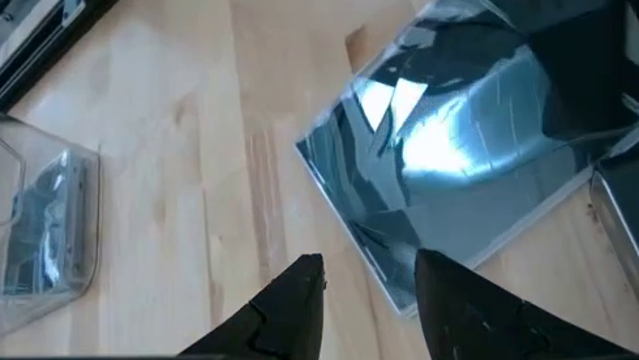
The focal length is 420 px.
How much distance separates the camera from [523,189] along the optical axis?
7.10 inches

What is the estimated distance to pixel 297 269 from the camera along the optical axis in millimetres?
93

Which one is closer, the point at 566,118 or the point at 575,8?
the point at 575,8

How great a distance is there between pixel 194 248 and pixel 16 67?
1.677 ft

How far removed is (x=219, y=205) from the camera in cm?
29.6

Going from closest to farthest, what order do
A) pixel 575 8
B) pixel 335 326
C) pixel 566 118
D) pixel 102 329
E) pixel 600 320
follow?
pixel 575 8, pixel 600 320, pixel 566 118, pixel 335 326, pixel 102 329

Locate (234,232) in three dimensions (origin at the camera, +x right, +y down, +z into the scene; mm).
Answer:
(-56, 35, 280)

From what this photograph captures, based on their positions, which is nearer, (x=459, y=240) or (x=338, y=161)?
(x=459, y=240)

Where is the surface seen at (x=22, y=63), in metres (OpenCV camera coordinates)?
(-0.419, -0.165, 0.601)

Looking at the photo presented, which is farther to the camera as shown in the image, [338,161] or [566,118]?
[338,161]

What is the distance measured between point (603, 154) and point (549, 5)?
70mm

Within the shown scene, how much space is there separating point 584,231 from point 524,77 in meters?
0.074

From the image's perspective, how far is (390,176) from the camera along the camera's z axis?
0.724 feet

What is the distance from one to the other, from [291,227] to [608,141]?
16.4 cm

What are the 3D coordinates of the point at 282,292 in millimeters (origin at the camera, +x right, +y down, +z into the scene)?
(-7, 22, 80)

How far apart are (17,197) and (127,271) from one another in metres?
0.118

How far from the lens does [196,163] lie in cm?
32.5

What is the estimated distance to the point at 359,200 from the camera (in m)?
0.229

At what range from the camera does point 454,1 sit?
0.226 metres

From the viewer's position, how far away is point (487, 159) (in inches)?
7.60

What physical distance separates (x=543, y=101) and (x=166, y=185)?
0.275 metres

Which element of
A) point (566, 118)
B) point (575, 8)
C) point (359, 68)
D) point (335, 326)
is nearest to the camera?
point (575, 8)

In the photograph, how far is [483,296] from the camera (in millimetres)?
77
